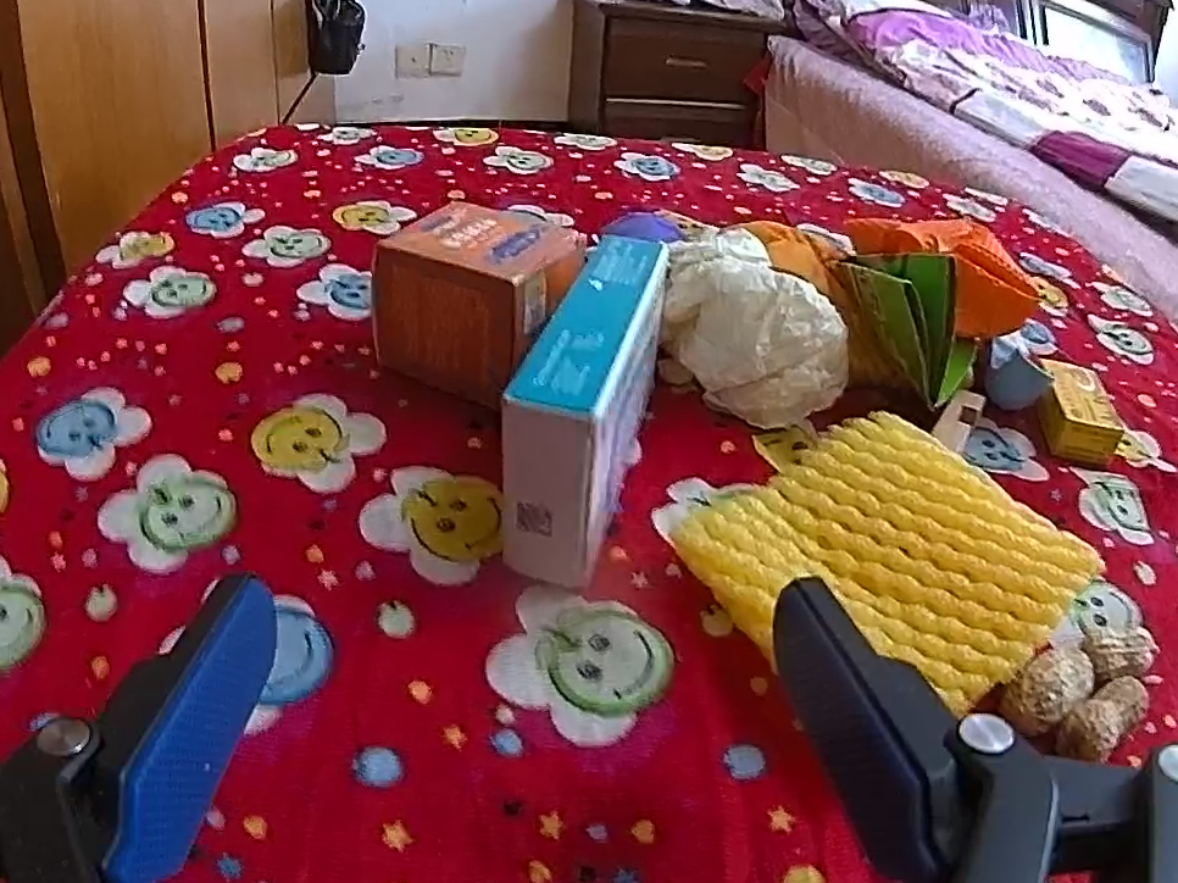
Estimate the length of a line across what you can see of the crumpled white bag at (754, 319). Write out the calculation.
Actual size: about 4.3 cm
Opposite edges: (699, 387), (792, 274)
Size in the image = sqrt((792 - 699)^2 + (387 - 274)^2) = 146 px
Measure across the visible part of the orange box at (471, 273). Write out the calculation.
Actual size: about 5.8 cm
Opposite edges: (427, 384), (497, 210)
Size in the image = sqrt((497 - 427)^2 + (384 - 210)^2) = 188 px
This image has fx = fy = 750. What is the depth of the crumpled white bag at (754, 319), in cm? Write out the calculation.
Depth = focal length * actual size / size in the image = 750 * 4.3 / 146 = 22.1 cm
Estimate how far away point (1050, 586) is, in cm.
13.2
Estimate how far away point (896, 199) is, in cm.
41.1
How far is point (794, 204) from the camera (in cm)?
38.7
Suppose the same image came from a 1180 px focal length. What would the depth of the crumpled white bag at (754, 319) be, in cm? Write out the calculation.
Depth = focal length * actual size / size in the image = 1180 * 4.3 / 146 = 34.8 cm
